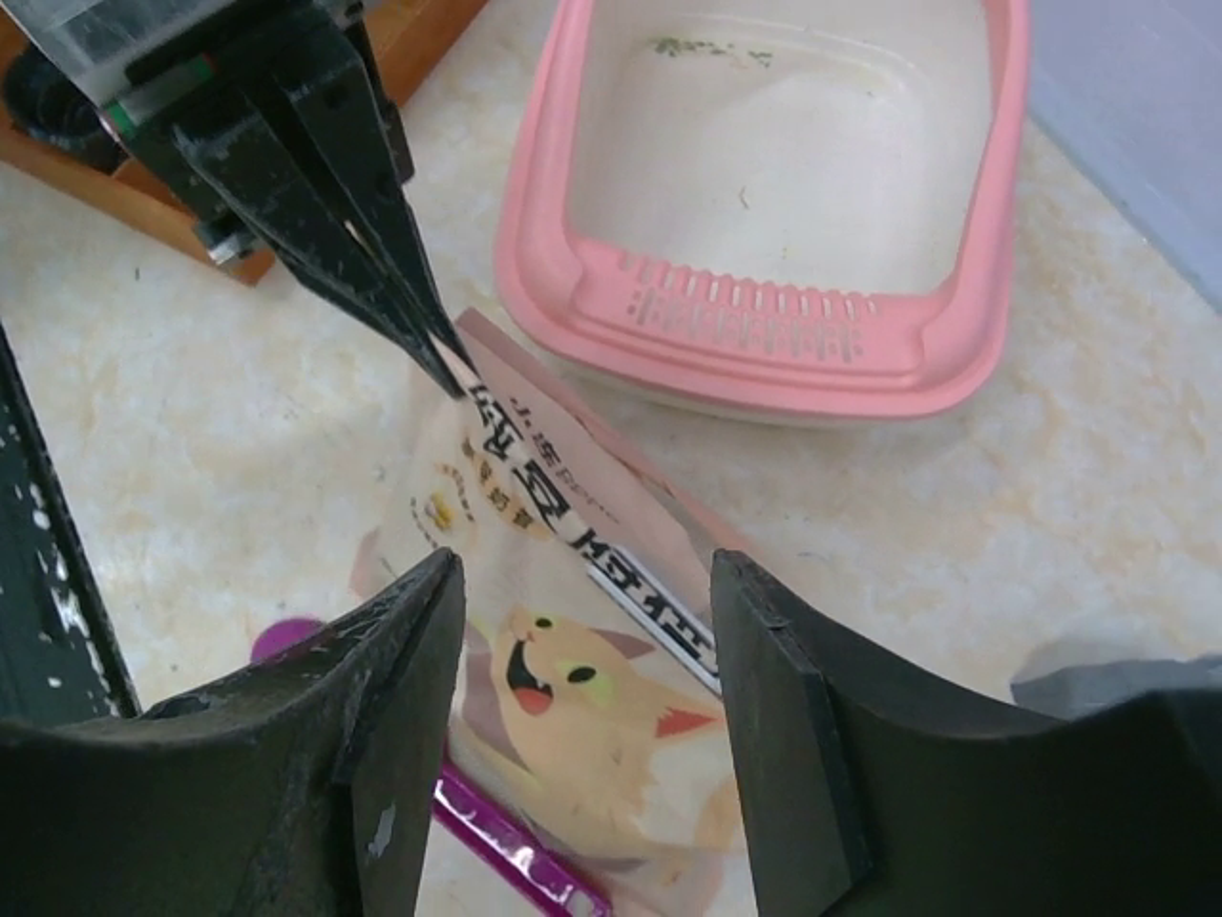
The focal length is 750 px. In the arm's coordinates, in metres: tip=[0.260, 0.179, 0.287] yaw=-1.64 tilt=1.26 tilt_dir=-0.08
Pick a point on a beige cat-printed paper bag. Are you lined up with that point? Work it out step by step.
Beige cat-printed paper bag: at (587, 721)
Where the gripper would land, going straight down: (575, 660)
Gap right in the image ≈ 0.005 m
Gap up in the image ≈ -0.021 m
Image right, in the arm's axes = (cos(yaw), sin(yaw)) = (cos(-1.64), sin(-1.64)) = (-0.069, -0.998)
Image up, in the arm's axes = (-sin(yaw), cos(yaw)) = (0.998, -0.069)
Move = gap right × image right + gap up × image up = 0.005 × (-0.069, -0.998) + (-0.021) × (0.998, -0.069) = (-0.021, -0.004) m
Target = tip + move = (0.260, 0.179) + (-0.021, -0.004) = (0.239, 0.175) m
Length of the move = √((-0.021)² + (-0.004)²) = 0.021 m
Lined up (within 0.02 m)? 0.021 ≥ 0.02, so no
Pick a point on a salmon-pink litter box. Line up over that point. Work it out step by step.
Salmon-pink litter box: at (757, 220)
Where the gripper would land, going straight down: (575, 660)
Gap right in the image ≈ 0.119 m
Gap up in the image ≈ 0.308 m
Image right, in the arm's axes = (cos(yaw), sin(yaw)) = (cos(-1.64), sin(-1.64)) = (-0.069, -0.998)
Image up, in the arm's axes = (-sin(yaw), cos(yaw)) = (0.998, -0.069)
Move = gap right × image right + gap up × image up = 0.119 × (-0.069, -0.998) + 0.308 × (0.998, -0.069) = (0.299, -0.140) m
Target = tip + move = (0.260, 0.179) + (0.299, -0.140) = (0.559, 0.039) m
Length of the move = √(0.299² + (-0.140)²) = 0.330 m
Lined up before moving (within 0.02 m)? 0.330 ≥ 0.02, so no
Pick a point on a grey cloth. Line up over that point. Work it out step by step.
Grey cloth: at (1075, 692)
Where the gripper would land, going straight down: (575, 660)
Gap right in the image ≈ 0.253 m
Gap up in the image ≈ -0.004 m
Image right, in the arm's axes = (cos(yaw), sin(yaw)) = (cos(-1.64), sin(-1.64)) = (-0.069, -0.998)
Image up, in the arm's axes = (-sin(yaw), cos(yaw)) = (0.998, -0.069)
Move = gap right × image right + gap up × image up = 0.253 × (-0.069, -0.998) + (-0.004) × (0.998, -0.069) = (-0.021, -0.252) m
Target = tip + move = (0.260, 0.179) + (-0.021, -0.252) = (0.239, -0.073) m
Length of the move = √((-0.021)² + (-0.252)²) = 0.253 m
Lined up before moving (within 0.02 m)? 0.253 ≥ 0.02, so no
